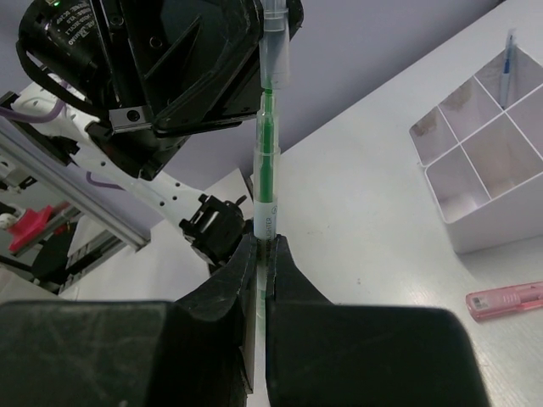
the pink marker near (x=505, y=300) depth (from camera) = 0.34 metres
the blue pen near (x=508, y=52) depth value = 0.40 metres
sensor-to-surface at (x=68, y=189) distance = 0.69 metres
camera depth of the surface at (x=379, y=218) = 0.50 metres
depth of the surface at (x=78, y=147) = 0.45 metres
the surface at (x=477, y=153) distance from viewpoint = 0.40 metres
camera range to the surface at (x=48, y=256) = 1.31 metres
